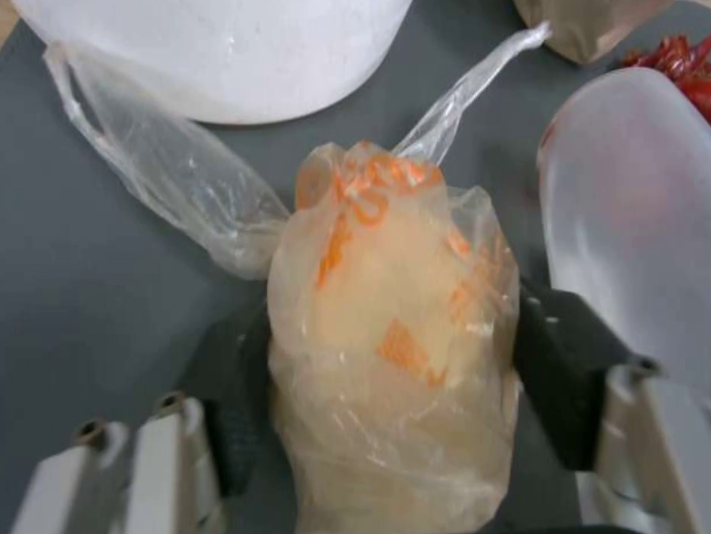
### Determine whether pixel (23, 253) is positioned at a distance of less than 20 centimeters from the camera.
Yes

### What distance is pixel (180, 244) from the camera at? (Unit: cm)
13.9

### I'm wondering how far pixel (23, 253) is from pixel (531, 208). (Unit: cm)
21.3

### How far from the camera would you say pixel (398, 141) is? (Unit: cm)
18.1

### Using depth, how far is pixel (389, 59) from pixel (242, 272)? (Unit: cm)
12.1

